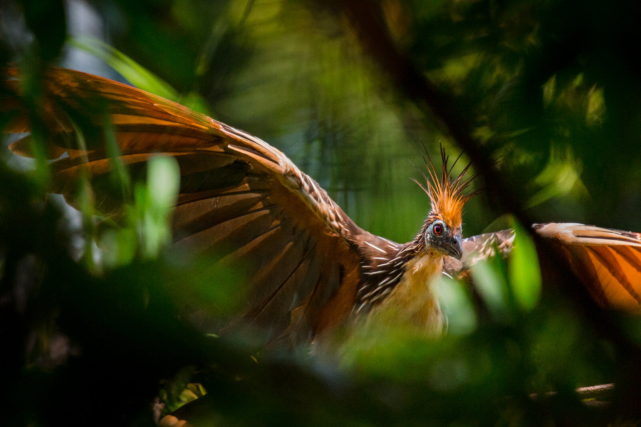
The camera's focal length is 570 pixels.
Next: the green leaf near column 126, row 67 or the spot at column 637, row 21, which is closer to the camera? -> the spot at column 637, row 21
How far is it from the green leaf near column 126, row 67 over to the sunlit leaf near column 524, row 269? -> 36.1 cm
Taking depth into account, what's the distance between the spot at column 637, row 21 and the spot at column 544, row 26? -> 5.2 cm
